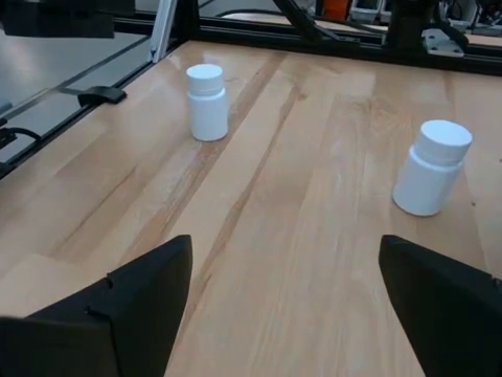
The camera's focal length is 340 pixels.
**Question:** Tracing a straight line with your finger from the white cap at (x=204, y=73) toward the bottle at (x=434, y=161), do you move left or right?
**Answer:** right

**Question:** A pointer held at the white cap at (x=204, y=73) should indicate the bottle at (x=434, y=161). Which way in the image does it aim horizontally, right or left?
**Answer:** right

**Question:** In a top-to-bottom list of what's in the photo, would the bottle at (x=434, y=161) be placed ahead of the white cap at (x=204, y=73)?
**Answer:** no

